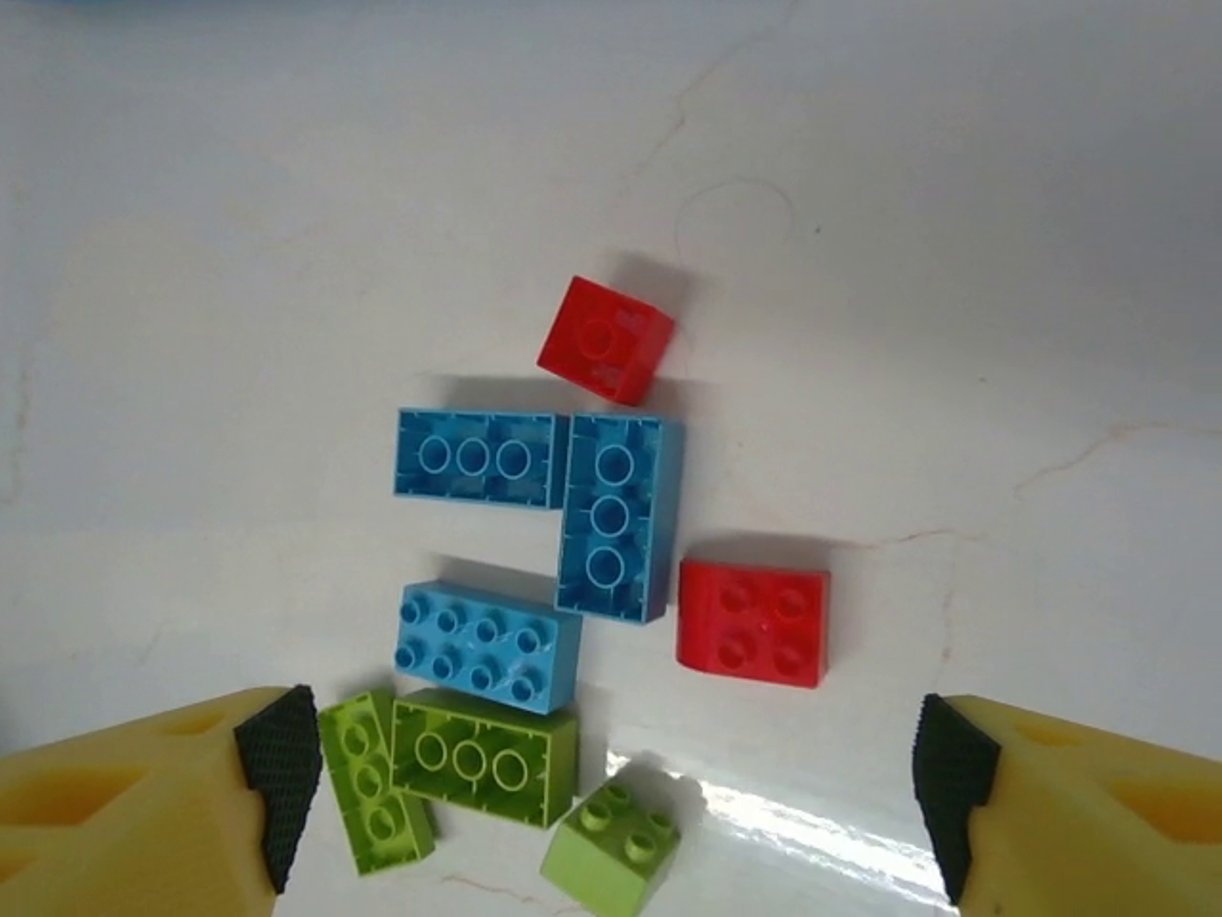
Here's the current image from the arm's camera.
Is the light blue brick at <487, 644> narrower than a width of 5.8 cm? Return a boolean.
true
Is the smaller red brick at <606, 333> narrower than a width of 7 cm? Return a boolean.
true
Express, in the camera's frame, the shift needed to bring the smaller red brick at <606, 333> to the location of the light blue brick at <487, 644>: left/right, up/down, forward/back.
4.0 cm left, then 10.2 cm down, then 1.6 cm forward
